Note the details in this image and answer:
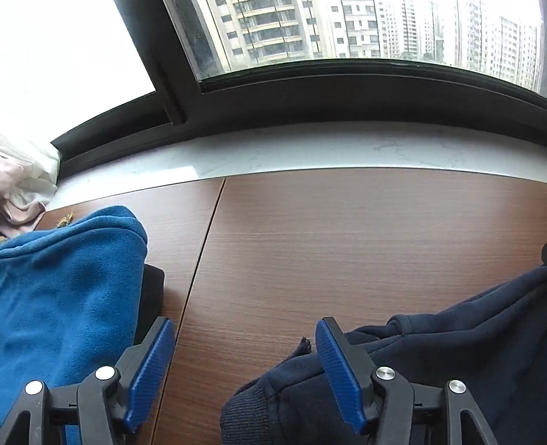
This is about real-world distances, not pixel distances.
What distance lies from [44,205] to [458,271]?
76.4 cm

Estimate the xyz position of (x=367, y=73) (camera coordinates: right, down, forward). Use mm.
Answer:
(141, -220, 325)

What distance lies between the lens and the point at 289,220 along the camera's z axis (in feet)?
0.902

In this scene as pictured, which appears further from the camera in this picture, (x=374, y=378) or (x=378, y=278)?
(x=378, y=278)

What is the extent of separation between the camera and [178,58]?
324mm

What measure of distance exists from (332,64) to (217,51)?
0.638ft

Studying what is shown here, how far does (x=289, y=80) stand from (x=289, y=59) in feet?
0.240

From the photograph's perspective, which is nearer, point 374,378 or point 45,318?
point 374,378

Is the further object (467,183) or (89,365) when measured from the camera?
(467,183)

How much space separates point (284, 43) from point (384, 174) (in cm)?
26.5

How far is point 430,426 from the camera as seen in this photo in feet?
0.186

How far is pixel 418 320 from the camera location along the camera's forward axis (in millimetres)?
132

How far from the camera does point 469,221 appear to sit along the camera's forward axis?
23.3 centimetres

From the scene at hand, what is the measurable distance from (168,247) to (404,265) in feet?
0.808

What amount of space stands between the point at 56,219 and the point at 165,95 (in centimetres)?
32.6

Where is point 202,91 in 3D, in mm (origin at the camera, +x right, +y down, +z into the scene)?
(-105, -210, 372)

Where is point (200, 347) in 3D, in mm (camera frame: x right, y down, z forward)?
(-61, 105, 198)

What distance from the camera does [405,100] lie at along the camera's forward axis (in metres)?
0.341

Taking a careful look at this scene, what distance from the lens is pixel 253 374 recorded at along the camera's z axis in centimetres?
17.7

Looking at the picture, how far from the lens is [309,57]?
1.219 ft

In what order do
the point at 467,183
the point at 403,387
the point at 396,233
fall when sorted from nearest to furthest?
the point at 403,387, the point at 396,233, the point at 467,183

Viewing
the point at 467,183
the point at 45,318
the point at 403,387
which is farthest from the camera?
the point at 467,183

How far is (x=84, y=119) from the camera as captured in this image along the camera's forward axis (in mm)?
479
